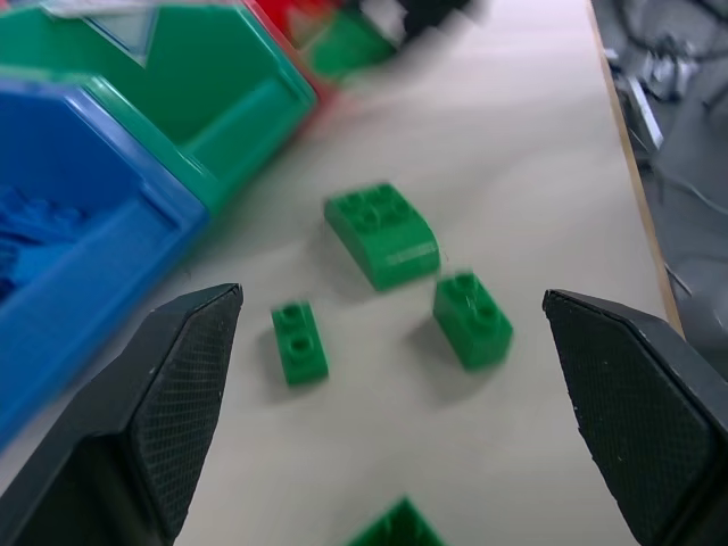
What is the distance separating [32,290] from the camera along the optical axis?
120mm

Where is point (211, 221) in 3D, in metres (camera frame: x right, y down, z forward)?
(-0.063, -0.022, 0.187)

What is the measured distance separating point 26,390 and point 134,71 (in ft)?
0.781

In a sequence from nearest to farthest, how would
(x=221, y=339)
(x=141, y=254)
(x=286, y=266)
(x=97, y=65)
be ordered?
(x=221, y=339), (x=141, y=254), (x=286, y=266), (x=97, y=65)

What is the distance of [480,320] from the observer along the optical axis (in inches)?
6.17

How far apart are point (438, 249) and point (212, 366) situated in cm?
13.2

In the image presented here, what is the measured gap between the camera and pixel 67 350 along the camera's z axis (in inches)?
4.79

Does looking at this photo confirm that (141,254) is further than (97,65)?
No

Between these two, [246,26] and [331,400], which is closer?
[331,400]

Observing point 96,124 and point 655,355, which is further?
point 96,124

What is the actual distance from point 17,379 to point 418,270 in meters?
0.143

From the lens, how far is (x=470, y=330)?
0.158m

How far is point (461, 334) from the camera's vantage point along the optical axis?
6.44 inches

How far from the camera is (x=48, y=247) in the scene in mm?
190

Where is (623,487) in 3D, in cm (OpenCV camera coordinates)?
(4.3, 3.5, 7.3)

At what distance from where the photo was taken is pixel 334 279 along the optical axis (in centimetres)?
20.1

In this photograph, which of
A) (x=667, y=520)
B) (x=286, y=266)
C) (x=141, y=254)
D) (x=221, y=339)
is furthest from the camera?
(x=286, y=266)

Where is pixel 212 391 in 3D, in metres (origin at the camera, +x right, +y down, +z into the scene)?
(-0.028, 0.022, 0.083)

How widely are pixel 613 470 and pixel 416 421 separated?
0.262 ft

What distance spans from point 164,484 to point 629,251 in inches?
8.33

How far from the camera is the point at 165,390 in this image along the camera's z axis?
0.209 ft

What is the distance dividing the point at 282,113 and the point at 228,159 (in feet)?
0.178

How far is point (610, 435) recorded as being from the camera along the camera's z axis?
0.253ft
